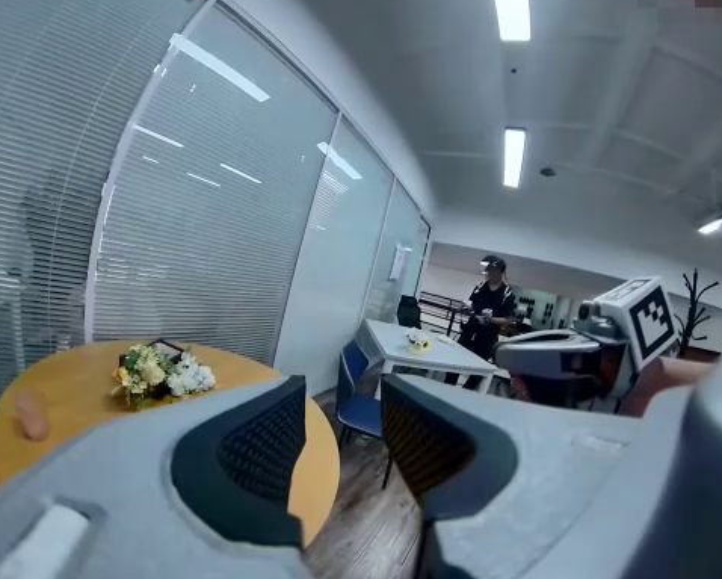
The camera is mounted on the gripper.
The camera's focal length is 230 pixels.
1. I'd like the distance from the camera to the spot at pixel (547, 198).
3385 millimeters
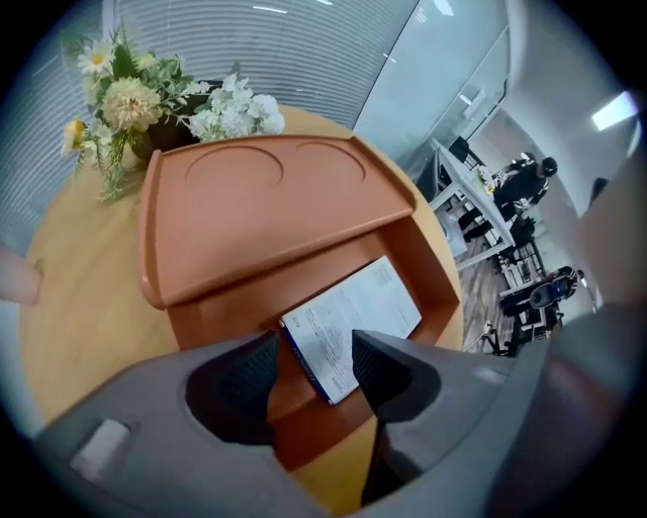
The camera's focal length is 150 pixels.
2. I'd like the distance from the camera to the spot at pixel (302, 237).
102 millimeters
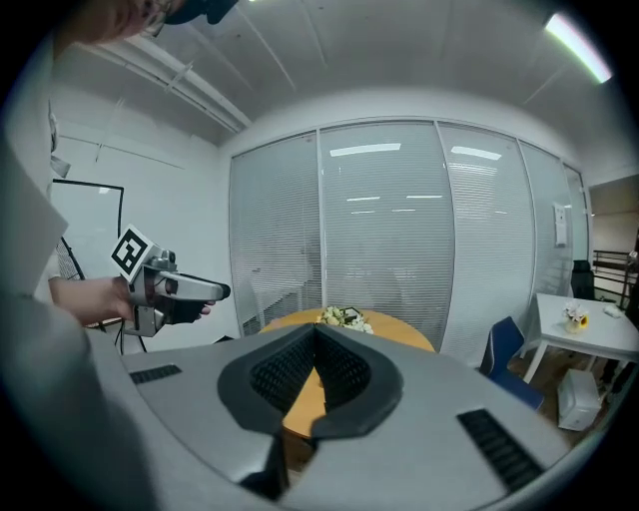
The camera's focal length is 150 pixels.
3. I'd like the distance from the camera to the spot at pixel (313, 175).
1265 millimeters
